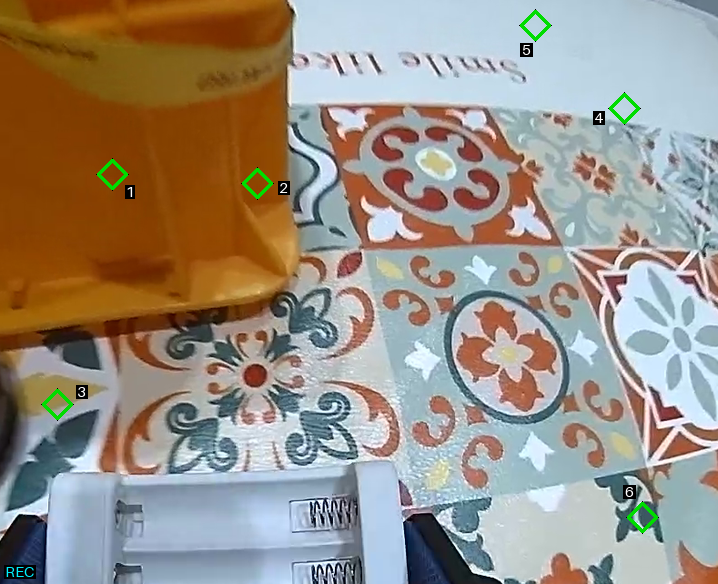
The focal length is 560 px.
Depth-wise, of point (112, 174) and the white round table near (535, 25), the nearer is point (112, 174).
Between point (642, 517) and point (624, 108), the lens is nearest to point (642, 517).
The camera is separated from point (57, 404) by 16.6cm.
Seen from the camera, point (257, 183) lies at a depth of 18.4cm.
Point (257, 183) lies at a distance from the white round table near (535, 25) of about 32.0cm.
